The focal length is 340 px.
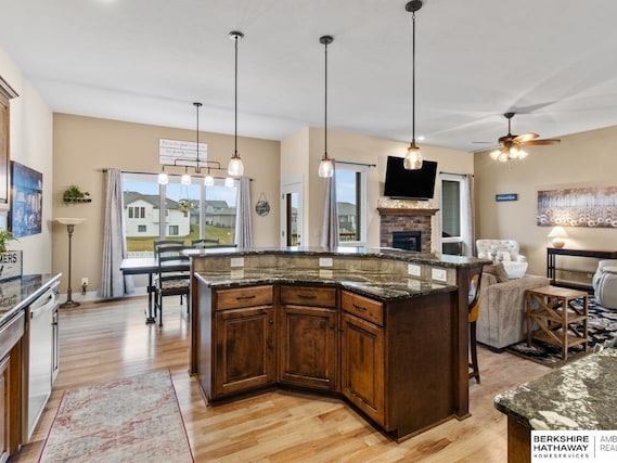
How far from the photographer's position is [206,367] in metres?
2.59

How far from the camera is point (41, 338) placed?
224 cm

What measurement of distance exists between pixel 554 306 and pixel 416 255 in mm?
2048

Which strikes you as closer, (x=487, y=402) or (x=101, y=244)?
(x=487, y=402)

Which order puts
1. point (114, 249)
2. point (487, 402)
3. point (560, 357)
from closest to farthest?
point (487, 402), point (560, 357), point (114, 249)

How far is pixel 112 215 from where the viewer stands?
551cm

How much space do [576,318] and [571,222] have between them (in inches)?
165

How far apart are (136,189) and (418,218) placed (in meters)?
5.59

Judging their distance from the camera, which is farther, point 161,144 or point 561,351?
point 161,144

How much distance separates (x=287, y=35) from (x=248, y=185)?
3.80 meters

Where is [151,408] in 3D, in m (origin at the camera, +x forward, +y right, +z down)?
(2.49, -1.16, 1.31)

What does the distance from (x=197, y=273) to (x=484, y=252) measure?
22.0 ft

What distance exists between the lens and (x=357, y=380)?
236 centimetres

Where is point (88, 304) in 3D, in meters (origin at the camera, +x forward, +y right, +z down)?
(5.35, -3.49, 1.15)

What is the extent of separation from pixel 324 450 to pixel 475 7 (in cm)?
339

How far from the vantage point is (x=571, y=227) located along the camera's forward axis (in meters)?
6.65

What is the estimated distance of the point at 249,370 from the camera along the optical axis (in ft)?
8.47

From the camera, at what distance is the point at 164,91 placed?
4.38m

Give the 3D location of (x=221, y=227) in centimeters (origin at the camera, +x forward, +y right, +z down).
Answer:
(667, -172, -9)

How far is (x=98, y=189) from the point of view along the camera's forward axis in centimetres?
558

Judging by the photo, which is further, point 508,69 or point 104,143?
point 104,143

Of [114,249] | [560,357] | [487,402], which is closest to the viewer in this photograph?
[487,402]

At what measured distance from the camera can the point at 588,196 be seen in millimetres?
6405
